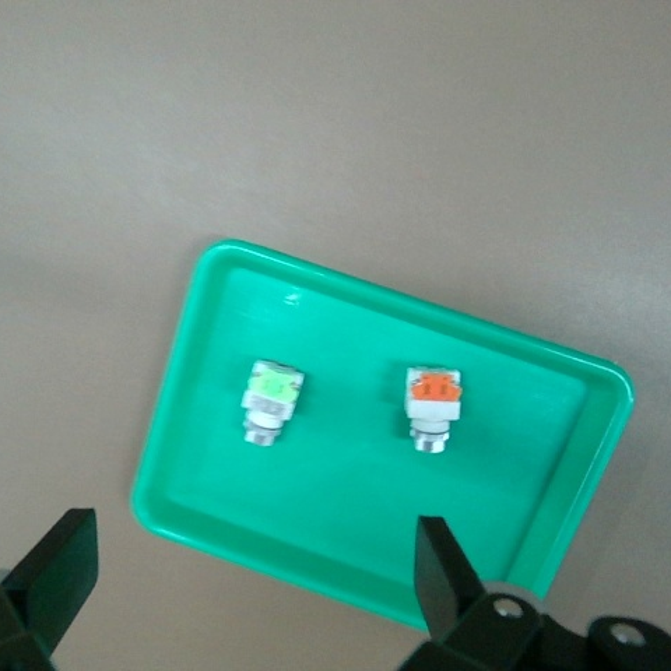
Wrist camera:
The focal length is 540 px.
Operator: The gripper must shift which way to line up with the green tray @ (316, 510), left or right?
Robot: right
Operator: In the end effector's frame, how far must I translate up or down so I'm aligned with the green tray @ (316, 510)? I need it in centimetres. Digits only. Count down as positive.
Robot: 10.5
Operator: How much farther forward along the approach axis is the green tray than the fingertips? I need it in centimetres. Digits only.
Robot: 28.3
